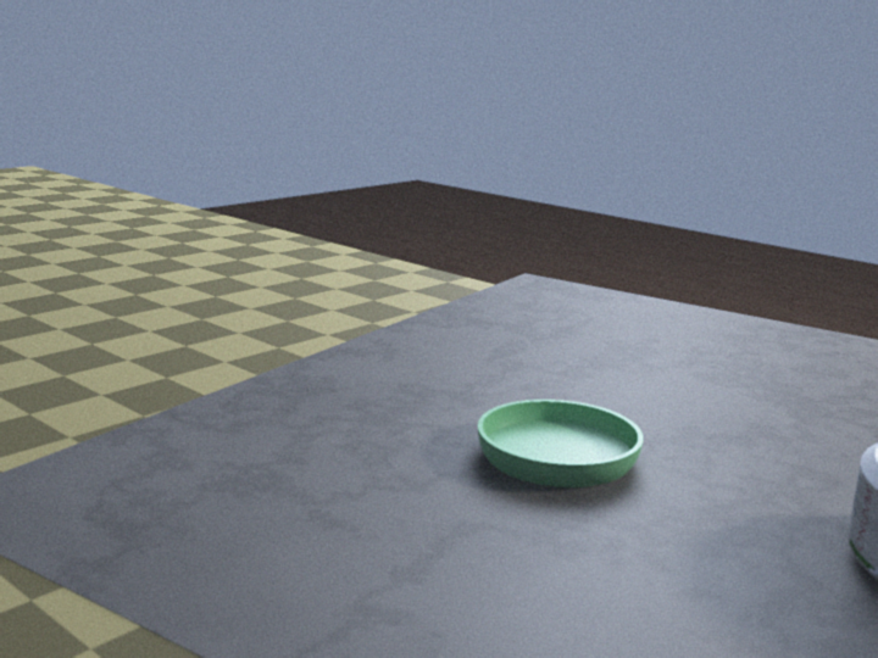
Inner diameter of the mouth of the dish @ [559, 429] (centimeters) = 6
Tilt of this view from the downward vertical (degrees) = 73
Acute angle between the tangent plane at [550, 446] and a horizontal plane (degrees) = 0
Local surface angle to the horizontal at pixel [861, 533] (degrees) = 90
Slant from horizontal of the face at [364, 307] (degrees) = 0
